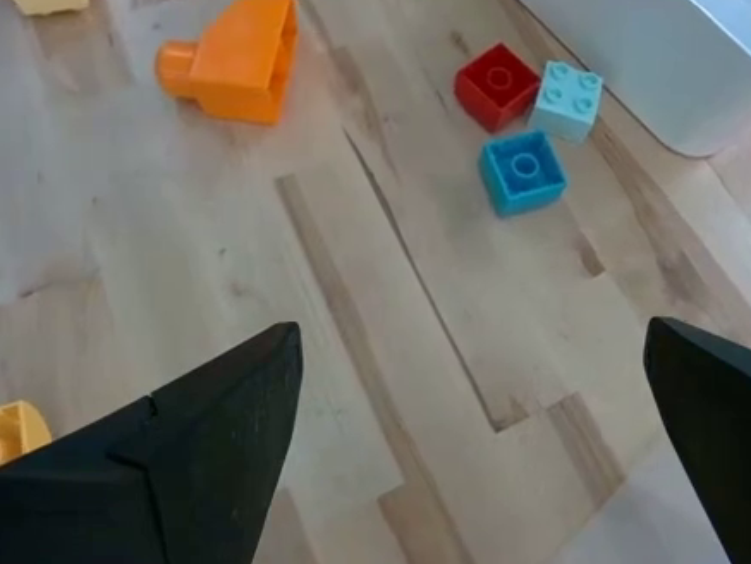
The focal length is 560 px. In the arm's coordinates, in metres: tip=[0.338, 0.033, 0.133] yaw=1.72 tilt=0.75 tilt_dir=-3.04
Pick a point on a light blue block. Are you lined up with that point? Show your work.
Light blue block: at (567, 98)
Spot straight below the gripper: (443, 425)
Offset right in the image ≈ 0.064 m
Offset up in the image ≈ 0.161 m
Image right, in the arm's axes = (cos(yaw), sin(yaw)) = (cos(1.72), sin(1.72)) = (-0.149, 0.989)
Image up, in the arm's axes = (-sin(yaw), cos(yaw)) = (-0.989, -0.149)
Move = offset right × image right + offset up × image up = 0.064 × (-0.149, 0.989) + 0.161 × (-0.989, -0.149) = (-0.169, 0.039) m
New position = tip + move = (0.338, 0.033) + (-0.169, 0.039) = (0.169, 0.072) m
Length of the move = √((-0.169)² + 0.039²) = 0.173 m
Lined up (within 0.02 m)? 0.173 ≥ 0.02, so no
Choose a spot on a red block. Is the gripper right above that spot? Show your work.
Red block: at (495, 79)
Spot straight below the gripper: (443, 425)
Offset right in the image ≈ 0.026 m
Offset up in the image ≈ 0.172 m
Image right, in the arm's axes = (cos(yaw), sin(yaw)) = (cos(1.72), sin(1.72)) = (-0.149, 0.989)
Image up, in the arm's axes = (-sin(yaw), cos(yaw)) = (-0.989, -0.149)
Move = offset right × image right + offset up × image up = 0.026 × (-0.149, 0.989) + 0.172 × (-0.989, -0.149) = (-0.174, 0.000) m
New position = tip + move = (0.338, 0.033) + (-0.174, 0.000) = (0.164, 0.033) m
Length of the move = √((-0.174)² + 0.000²) = 0.174 m
Lined up (within 0.02 m)? 0.174 ≥ 0.02, so no
